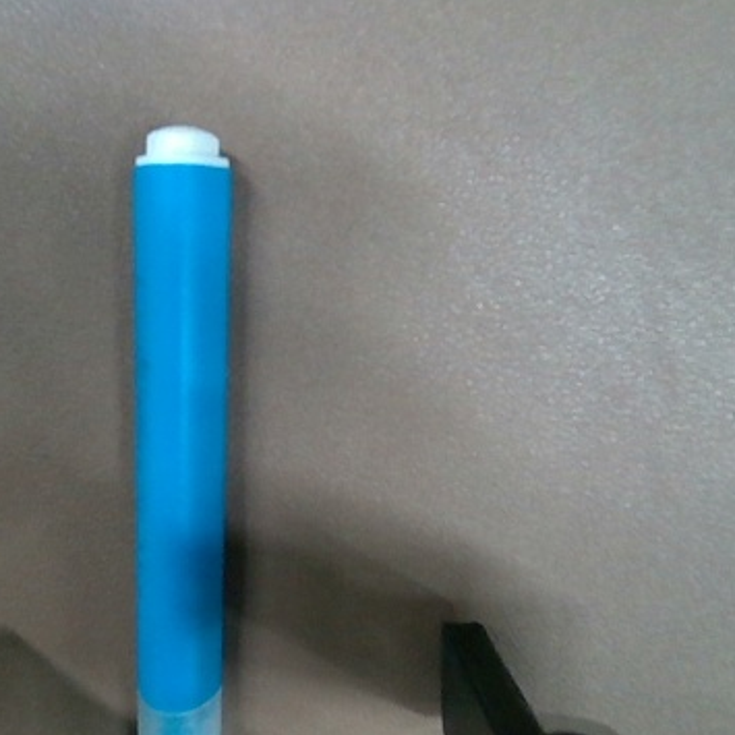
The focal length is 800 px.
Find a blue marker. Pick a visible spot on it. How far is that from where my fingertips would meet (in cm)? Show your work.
Where the fingertips would meet: pixel (206, 640), depth ≈ 16.4 cm
Blue marker: pixel (183, 174), depth ≈ 12.3 cm
Forward = object depth − fingertip depth = 12.3 − 16.4 = -4.1 cm
Right of the fingertips ≈ -0.1 cm
Down from the fingertips ≈ -8.6 cm
Straight-line distance = √(forward² + right² + down²) = √((-4.1)² + (-0.1)² + (-8.6)²) = 9.5 cm
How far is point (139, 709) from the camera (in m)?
0.14
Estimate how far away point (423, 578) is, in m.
0.14
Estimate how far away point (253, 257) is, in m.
0.14
